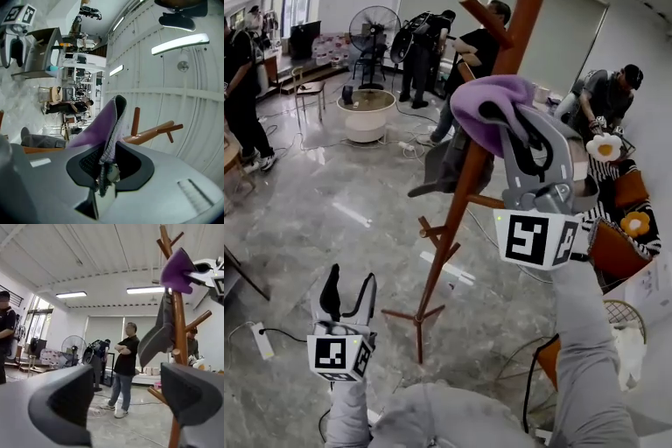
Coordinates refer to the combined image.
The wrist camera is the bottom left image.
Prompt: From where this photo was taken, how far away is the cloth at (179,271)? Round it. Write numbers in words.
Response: Twenty-six centimetres.

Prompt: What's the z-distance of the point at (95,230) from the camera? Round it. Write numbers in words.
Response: One hundred twenty-eight centimetres.

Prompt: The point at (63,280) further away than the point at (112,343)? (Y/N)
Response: N.

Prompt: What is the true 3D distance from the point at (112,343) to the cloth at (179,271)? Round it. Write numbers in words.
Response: Three hundred ninety-three centimetres.

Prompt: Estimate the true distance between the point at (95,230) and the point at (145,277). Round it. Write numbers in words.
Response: One hundred forty centimetres.

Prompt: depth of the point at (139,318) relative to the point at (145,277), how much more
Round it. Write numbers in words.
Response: One hundred eighty-seven centimetres.

